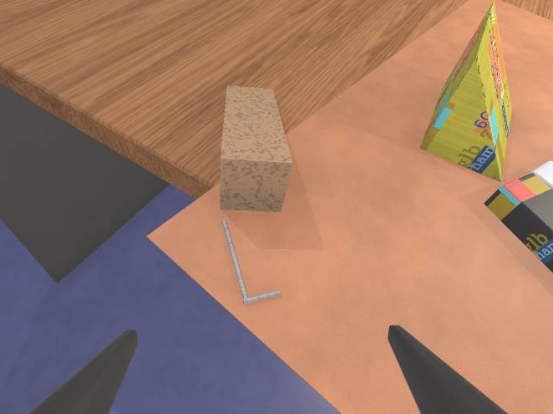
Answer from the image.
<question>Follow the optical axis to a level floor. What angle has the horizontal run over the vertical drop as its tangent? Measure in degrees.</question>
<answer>38</answer>
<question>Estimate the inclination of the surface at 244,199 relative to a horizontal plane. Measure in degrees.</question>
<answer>90</answer>
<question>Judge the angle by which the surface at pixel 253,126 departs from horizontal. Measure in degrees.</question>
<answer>19</answer>
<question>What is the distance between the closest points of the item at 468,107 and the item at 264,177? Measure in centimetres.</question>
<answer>12.4</answer>
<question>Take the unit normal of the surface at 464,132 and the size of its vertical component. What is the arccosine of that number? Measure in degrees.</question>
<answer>90</answer>
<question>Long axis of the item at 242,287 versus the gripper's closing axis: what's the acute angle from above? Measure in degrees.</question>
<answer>74</answer>
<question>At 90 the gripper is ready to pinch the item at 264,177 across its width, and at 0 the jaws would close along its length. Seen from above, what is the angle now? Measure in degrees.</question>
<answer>89</answer>
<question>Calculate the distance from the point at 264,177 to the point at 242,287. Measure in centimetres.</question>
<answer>6.7</answer>
